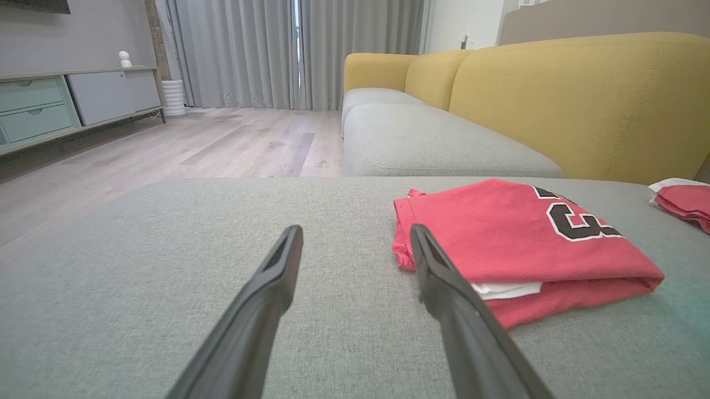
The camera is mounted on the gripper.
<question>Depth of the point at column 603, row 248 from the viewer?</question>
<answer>23 cm</answer>
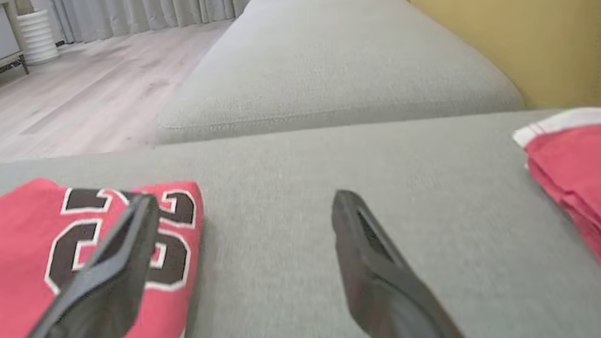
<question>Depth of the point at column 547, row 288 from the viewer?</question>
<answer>23 cm</answer>
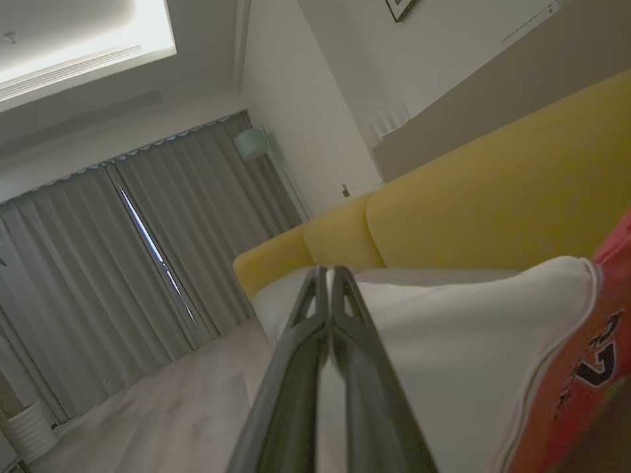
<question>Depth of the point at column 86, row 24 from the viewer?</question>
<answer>213 cm</answer>
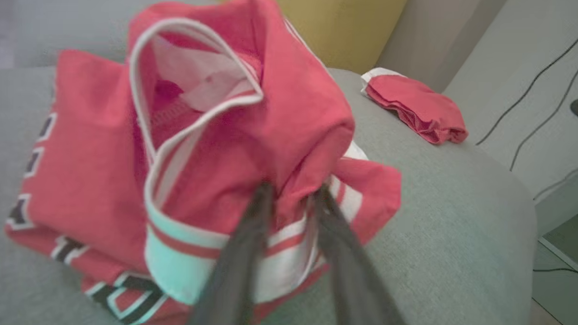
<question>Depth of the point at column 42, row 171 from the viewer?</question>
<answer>8 cm</answer>
